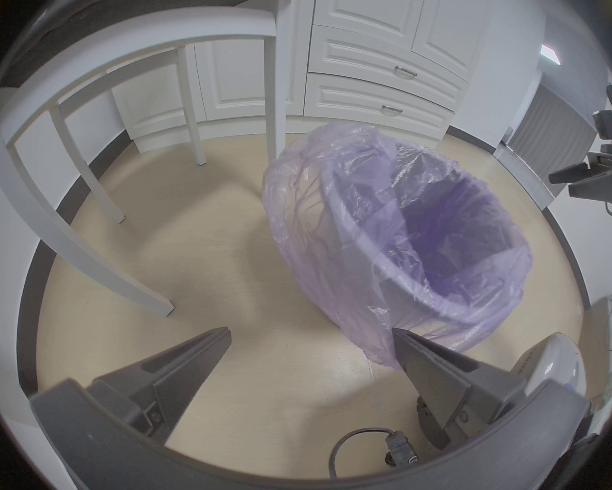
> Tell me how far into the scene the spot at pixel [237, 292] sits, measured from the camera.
Seen from the camera, the spot at pixel [237, 292] lies at a depth of 31.0 centimeters.
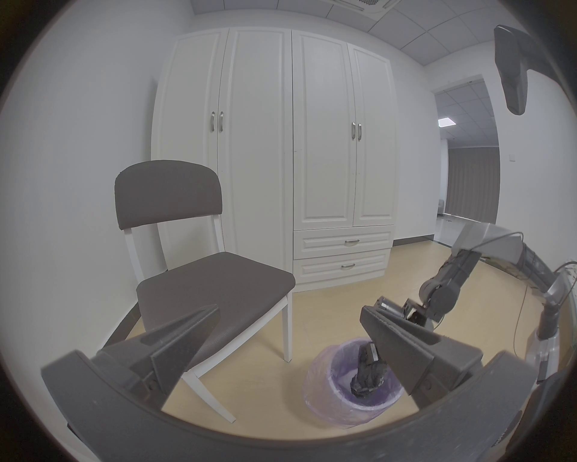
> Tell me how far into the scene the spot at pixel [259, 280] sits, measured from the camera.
Seen from the camera, the spot at pixel [259, 280] lies at a depth of 41.6 centimeters.
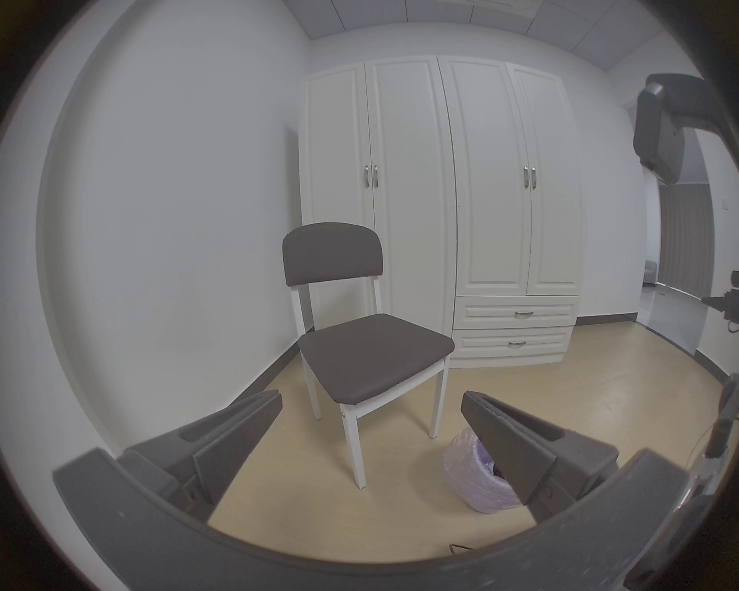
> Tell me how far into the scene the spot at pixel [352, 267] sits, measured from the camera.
Seen from the camera, the spot at pixel [352, 267] lies at a depth of 73.4 centimeters.
